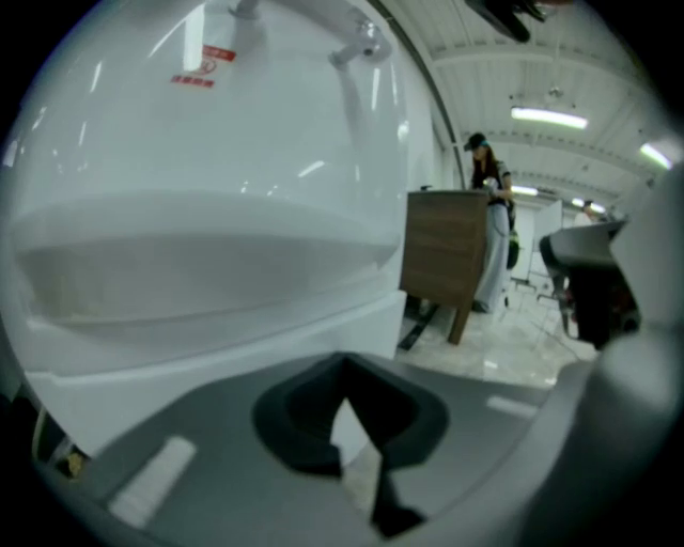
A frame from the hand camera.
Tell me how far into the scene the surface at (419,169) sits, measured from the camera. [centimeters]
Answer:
I'd estimate 94.9 centimeters.
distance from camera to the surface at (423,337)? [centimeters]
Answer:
I'd say 75.2 centimeters.
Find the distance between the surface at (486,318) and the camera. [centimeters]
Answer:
That's 96.9 centimeters.
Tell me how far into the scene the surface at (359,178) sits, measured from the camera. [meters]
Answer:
Approximately 0.143 meters.
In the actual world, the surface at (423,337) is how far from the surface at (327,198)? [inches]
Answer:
Around 33.7 inches, point to point.
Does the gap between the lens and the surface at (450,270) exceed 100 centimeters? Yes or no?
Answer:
no
